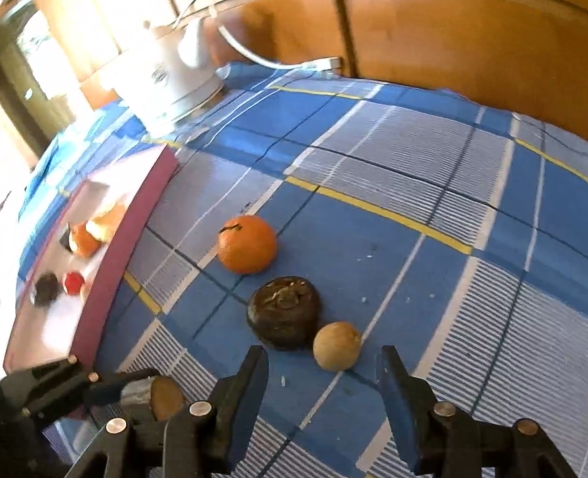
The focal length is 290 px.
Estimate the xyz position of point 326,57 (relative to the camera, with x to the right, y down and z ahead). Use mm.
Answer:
(43, -288, 395)

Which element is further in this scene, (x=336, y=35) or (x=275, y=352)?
(x=336, y=35)

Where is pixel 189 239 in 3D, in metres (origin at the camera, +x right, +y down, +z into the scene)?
(-0.092, -0.001, 0.246)

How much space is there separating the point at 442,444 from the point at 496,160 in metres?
0.250

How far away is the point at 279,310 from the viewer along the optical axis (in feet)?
0.529

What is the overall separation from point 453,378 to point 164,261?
0.777 ft

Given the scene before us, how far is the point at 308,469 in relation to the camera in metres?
0.120

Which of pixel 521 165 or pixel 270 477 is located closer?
pixel 270 477

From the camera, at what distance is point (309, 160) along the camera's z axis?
0.885 ft

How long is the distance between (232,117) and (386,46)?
232 millimetres

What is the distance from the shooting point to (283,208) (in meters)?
0.240

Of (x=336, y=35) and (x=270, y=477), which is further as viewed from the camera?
(x=336, y=35)

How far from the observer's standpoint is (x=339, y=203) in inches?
8.93

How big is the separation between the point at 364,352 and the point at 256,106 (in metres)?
0.341

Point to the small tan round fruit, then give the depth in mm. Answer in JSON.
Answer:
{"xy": [338, 346], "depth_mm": 141}

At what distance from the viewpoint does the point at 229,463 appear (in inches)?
2.22

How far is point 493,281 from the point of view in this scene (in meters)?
0.155

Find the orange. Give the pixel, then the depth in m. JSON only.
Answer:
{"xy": [248, 245], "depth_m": 0.189}

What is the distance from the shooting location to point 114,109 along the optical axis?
0.734m

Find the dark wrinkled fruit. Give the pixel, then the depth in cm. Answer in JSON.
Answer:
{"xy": [284, 317], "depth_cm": 15.8}
